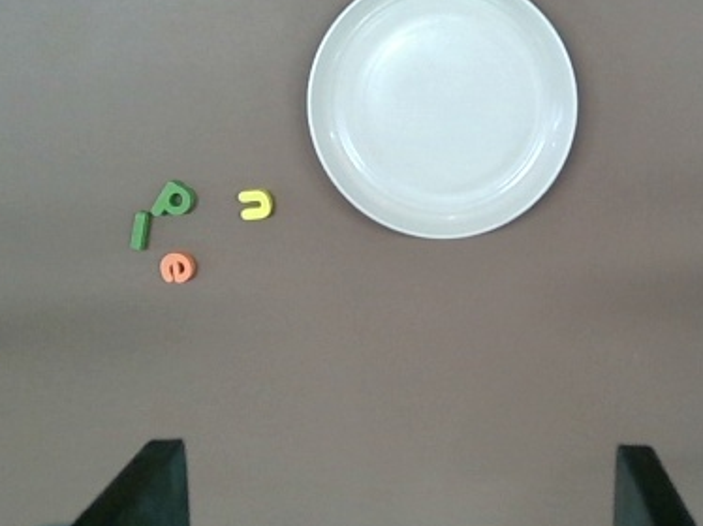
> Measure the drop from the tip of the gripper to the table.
414 mm
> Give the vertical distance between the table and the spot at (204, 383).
0 mm
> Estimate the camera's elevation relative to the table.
561 mm
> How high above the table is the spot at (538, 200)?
21 mm
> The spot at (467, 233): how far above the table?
23 mm
